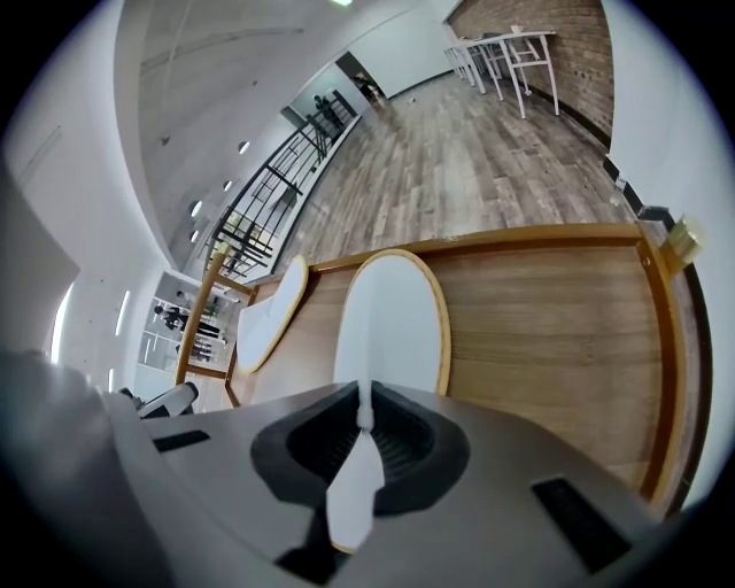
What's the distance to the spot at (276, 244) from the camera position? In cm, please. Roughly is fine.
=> 262 cm
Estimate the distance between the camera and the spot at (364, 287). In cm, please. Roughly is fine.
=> 16 cm
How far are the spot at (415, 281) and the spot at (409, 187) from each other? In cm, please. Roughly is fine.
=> 146 cm
